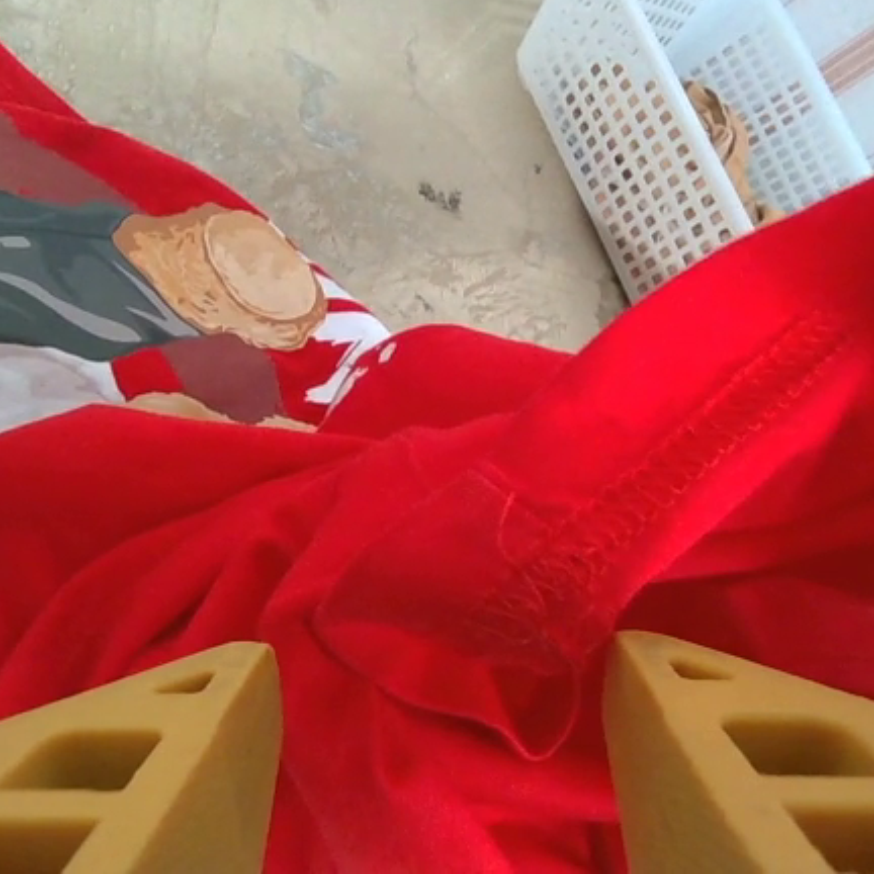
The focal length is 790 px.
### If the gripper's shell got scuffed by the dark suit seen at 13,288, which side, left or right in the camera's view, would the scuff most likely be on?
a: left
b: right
a

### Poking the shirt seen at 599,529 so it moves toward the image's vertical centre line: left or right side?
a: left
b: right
b

